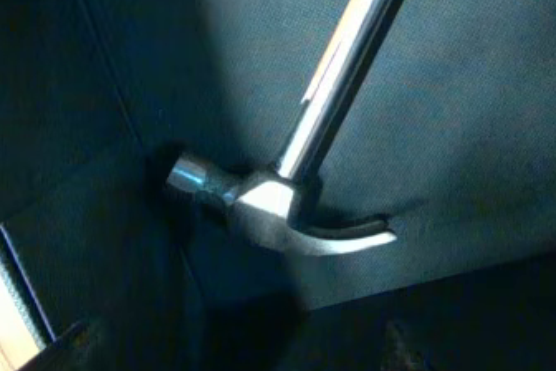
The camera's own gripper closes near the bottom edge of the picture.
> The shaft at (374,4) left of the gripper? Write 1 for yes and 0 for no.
0
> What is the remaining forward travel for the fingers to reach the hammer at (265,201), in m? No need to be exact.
0.07 m
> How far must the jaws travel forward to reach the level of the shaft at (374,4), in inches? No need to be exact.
3 in
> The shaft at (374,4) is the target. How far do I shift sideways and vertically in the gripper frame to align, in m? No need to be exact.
right: 0.04 m, then up: 0.05 m
